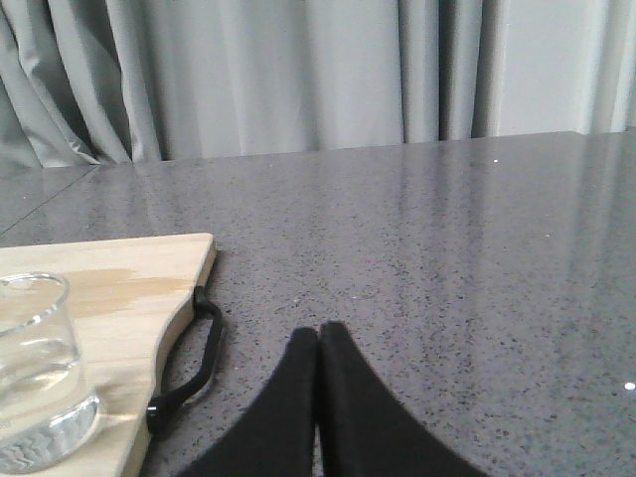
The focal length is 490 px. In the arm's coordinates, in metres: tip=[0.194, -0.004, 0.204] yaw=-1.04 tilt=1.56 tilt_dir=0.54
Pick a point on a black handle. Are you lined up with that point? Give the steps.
Black handle: pixel (162, 407)
Where the gripper would land if it went straight down: below the image
Error right in the image ≈ -0.079 m
Error up in the image ≈ 0.078 m
Image right, in the arm's axes = (cos(yaw), sin(yaw)) = (cos(-1.04), sin(-1.04)) = (0.506, -0.862)
Image up, in the arm's axes = (-sin(yaw), cos(yaw)) = (0.862, 0.506)
Move = error right × image right + error up × image up = -0.079 × (0.506, -0.862) + 0.078 × (0.862, 0.506) = (0.027, 0.108) m
Goal = tip + move = (0.194, -0.004) + (0.027, 0.108) = (0.221, 0.104) m
Distance to move = √(0.027² + 0.108²) = 0.111 m
Lined up (within 0.02 m)? 0.111 ≥ 0.02, so no
